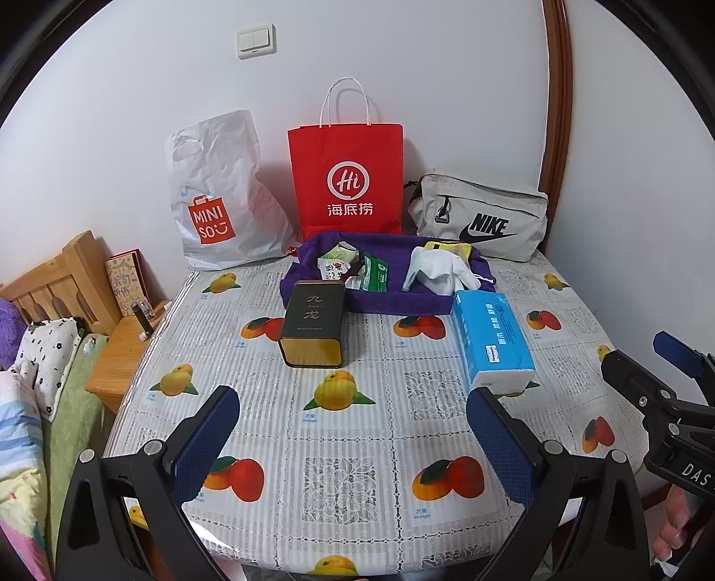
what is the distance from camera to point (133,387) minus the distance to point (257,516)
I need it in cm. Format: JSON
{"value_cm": 10.9}
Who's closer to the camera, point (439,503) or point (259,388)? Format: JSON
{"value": "point (439,503)"}
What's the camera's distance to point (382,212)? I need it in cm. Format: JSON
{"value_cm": 56.1}
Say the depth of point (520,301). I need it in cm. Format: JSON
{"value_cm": 46.4}
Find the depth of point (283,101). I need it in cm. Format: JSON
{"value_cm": 48.2}
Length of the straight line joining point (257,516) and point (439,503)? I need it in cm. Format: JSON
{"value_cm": 19.3}
